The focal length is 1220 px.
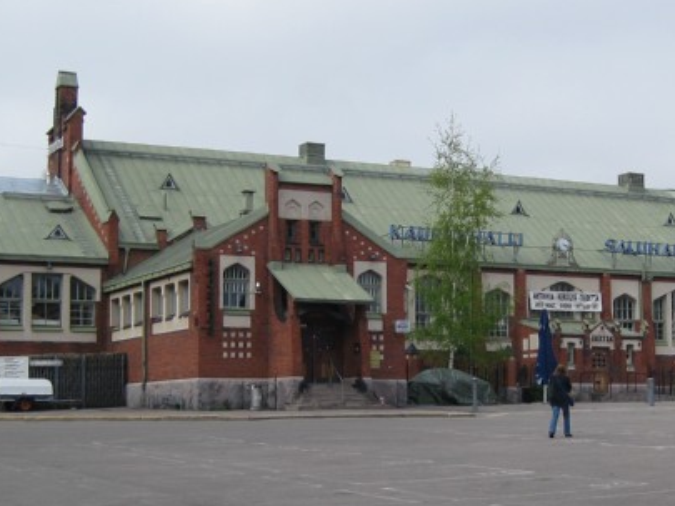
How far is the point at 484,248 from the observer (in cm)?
7874

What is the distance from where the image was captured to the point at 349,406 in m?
60.1

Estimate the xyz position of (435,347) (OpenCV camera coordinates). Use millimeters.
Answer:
(5840, 5589, 71872)

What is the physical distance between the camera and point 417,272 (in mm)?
74427

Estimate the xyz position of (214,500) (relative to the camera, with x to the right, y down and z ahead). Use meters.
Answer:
(-2.06, 4.14, 20.29)

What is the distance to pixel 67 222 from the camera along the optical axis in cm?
7794

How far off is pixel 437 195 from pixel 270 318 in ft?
55.1

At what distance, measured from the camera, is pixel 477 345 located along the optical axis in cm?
7011

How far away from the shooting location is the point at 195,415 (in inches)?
2056

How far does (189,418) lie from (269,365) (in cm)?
1200

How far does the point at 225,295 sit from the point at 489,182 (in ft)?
69.7

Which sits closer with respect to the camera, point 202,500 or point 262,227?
point 202,500

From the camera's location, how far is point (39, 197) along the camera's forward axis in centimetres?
7989

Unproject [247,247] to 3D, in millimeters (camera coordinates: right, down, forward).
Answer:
(-4616, -276, 63346)

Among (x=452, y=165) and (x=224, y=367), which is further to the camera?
(x=452, y=165)

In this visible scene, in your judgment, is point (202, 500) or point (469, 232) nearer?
point (202, 500)

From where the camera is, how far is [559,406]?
34.9 metres

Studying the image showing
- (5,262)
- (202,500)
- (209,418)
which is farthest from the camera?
(5,262)

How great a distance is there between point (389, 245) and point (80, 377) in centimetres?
1895

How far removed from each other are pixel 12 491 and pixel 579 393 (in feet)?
195

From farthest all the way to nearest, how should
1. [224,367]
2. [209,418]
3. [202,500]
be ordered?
[224,367] → [209,418] → [202,500]

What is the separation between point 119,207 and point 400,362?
23376 millimetres

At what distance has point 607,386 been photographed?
3061 inches
